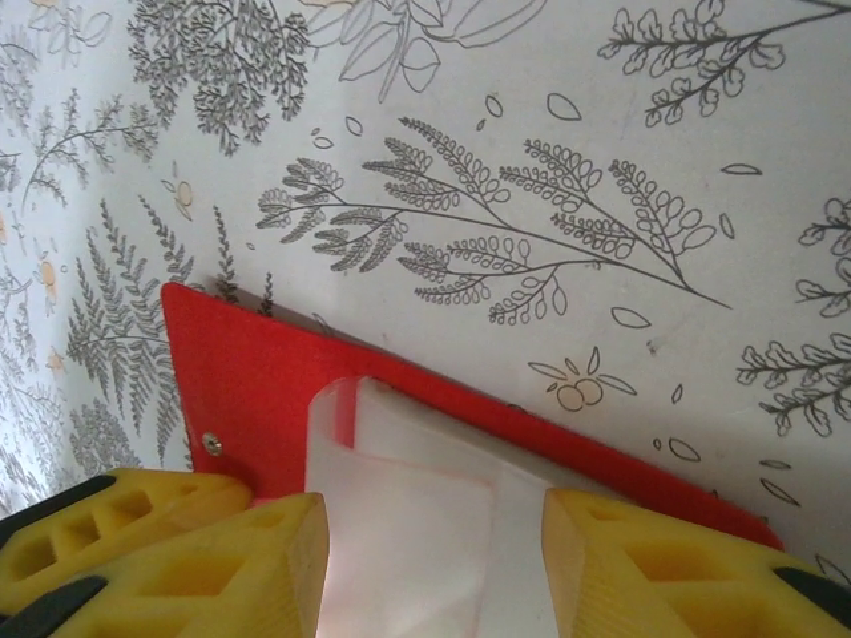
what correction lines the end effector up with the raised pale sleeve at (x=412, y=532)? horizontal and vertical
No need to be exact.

5 mm to the left, then 21 mm down

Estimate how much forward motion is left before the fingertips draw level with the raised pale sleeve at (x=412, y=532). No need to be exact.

16 mm

